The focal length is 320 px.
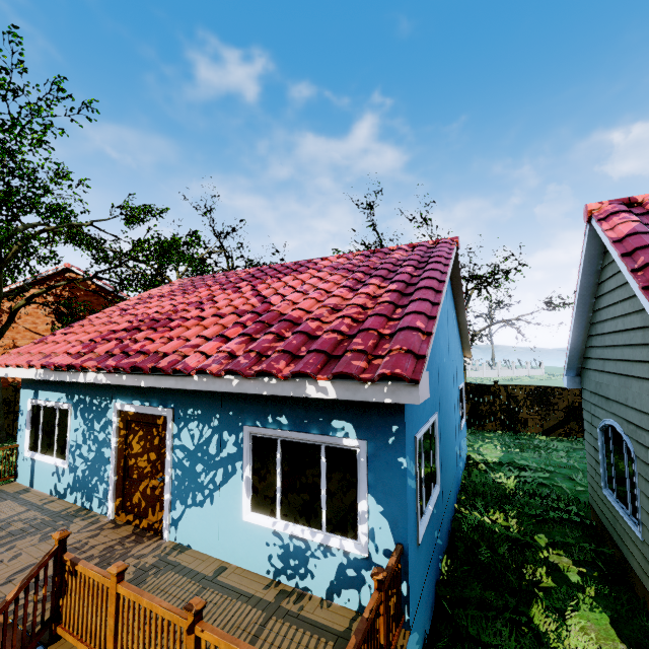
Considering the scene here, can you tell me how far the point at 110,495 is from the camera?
21.0ft

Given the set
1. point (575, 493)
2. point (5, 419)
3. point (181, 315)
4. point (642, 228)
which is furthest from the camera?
point (5, 419)

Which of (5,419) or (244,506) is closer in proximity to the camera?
(244,506)

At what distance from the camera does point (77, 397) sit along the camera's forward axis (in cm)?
726

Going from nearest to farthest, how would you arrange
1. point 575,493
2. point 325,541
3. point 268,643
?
point 268,643, point 325,541, point 575,493

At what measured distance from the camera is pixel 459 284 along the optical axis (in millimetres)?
9727

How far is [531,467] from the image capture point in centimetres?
1127

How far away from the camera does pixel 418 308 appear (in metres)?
4.68

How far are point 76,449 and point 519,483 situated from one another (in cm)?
1215

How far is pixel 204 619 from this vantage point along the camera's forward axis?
3.96 m

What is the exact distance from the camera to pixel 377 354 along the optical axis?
3.97 metres

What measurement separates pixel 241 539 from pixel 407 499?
2.75m

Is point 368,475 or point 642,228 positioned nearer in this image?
point 368,475

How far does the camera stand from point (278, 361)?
14.1 ft

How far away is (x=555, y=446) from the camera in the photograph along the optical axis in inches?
535

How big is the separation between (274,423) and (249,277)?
19.2ft

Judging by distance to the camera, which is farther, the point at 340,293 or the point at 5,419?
the point at 5,419

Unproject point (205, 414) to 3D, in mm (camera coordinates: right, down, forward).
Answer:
(-2011, 1515, 5477)

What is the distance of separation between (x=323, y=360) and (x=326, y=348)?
22cm

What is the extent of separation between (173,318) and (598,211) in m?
8.76

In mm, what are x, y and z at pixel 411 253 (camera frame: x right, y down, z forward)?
(2119, -1747, 7930)

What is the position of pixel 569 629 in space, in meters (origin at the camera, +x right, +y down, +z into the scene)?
(3.62, 4.50, 4.79)

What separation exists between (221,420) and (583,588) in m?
6.82
